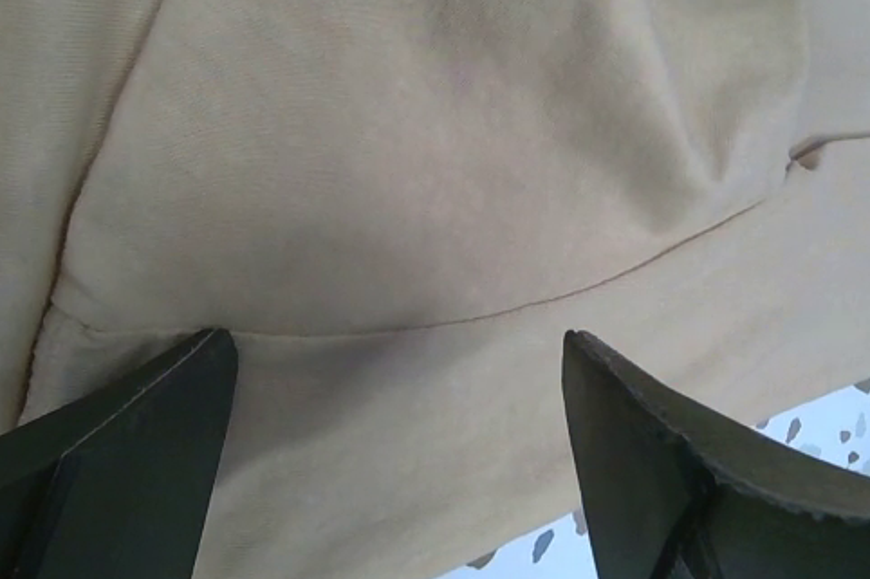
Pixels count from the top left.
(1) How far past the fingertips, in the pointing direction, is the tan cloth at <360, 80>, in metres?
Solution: I'd say 0.046 metres.
